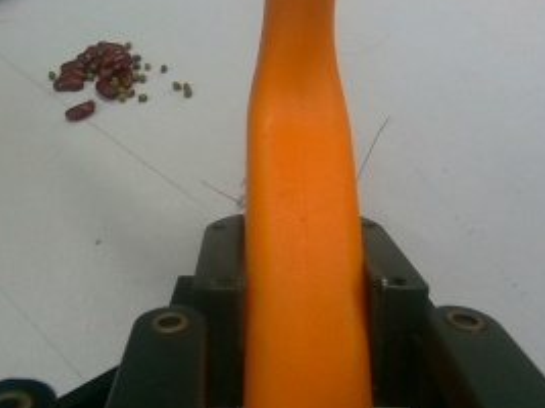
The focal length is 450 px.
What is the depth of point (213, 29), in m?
0.294
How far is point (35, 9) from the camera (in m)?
0.311
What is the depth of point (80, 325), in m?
0.191
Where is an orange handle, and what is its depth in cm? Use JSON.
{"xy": [307, 331], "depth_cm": 7.8}
